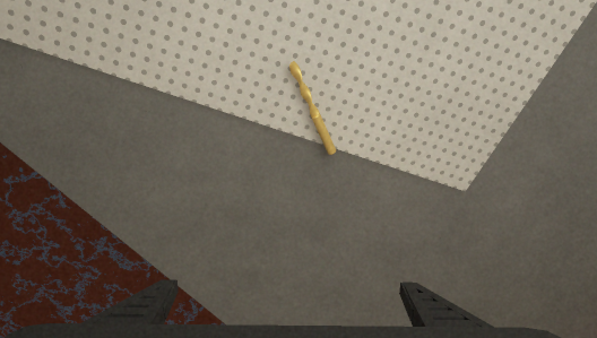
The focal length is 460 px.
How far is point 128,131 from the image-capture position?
44.1cm

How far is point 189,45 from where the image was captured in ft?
1.328

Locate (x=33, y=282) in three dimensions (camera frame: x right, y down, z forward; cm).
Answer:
(-95.7, 41.2, 164.6)

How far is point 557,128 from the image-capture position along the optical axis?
1.561ft

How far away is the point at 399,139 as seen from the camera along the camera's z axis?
466 mm

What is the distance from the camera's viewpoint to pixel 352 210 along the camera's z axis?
507 mm

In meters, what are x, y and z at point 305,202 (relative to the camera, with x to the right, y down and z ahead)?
(0.008, 0.038, 0.497)

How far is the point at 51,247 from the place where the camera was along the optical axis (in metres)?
1.576

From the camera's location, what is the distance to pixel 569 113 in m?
0.469

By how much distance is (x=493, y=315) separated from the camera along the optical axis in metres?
0.613

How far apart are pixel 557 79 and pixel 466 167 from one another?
0.116m

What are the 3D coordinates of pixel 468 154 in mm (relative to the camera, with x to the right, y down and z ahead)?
(175, -14, 481)

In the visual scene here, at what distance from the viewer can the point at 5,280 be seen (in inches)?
64.31
